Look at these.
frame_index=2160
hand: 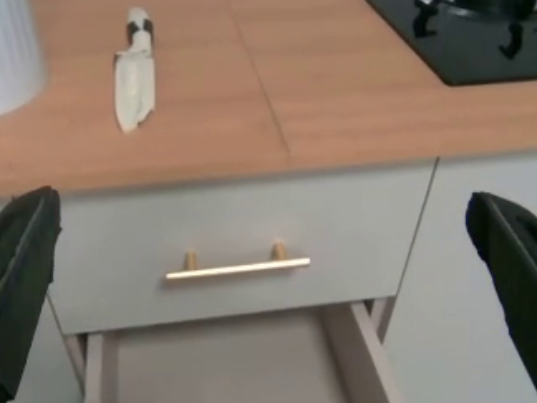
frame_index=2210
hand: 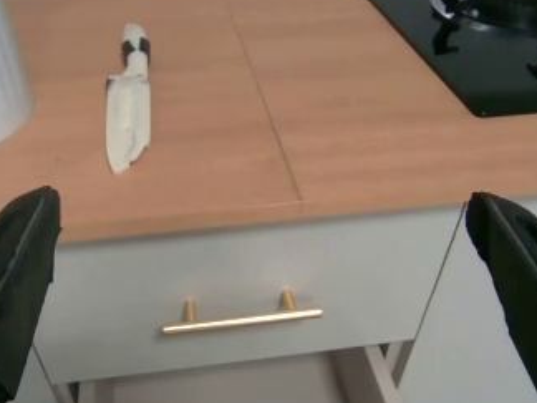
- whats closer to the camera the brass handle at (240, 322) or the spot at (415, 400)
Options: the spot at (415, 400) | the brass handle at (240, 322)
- the brass handle at (240, 322)
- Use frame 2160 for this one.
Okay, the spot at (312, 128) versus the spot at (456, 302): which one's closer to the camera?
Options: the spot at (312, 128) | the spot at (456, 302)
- the spot at (312, 128)
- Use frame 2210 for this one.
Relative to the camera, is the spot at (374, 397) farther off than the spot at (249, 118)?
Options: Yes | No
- Yes
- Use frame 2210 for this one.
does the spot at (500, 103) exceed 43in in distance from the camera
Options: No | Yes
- No
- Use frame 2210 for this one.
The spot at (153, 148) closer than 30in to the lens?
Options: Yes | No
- Yes
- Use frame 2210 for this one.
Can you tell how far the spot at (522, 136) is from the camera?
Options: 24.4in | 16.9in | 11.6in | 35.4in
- 16.9in
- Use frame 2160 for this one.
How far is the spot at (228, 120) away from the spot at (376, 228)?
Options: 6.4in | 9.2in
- 6.4in
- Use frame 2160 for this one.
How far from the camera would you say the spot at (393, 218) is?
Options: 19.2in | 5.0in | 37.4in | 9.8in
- 19.2in
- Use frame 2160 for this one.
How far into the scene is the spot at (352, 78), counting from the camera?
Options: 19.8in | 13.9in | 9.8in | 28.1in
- 19.8in
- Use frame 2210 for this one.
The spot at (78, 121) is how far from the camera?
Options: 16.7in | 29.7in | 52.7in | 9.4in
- 16.7in
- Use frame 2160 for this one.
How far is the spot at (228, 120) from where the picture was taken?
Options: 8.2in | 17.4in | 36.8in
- 17.4in
